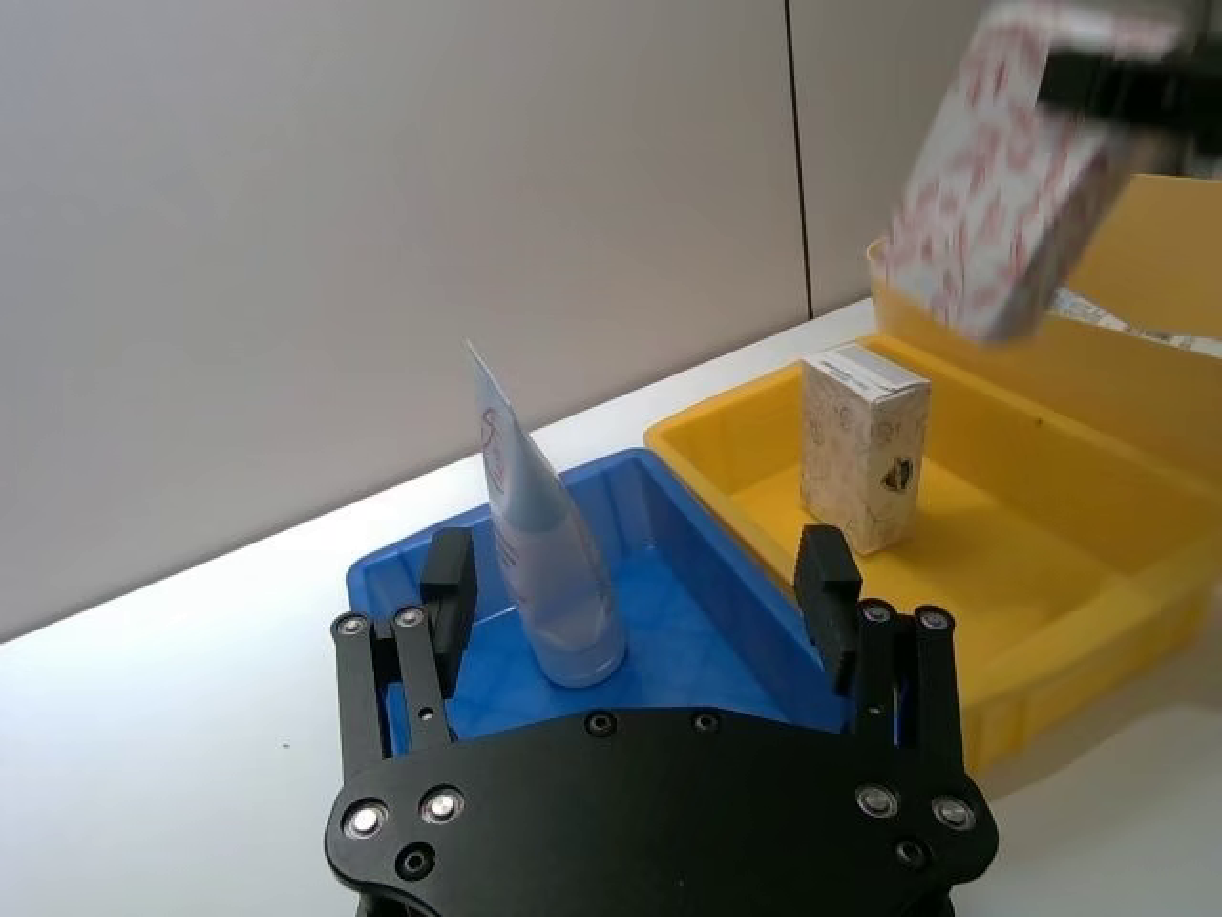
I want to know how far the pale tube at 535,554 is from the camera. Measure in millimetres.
Close to 321 mm.
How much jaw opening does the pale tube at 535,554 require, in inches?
roughly 1.5 in
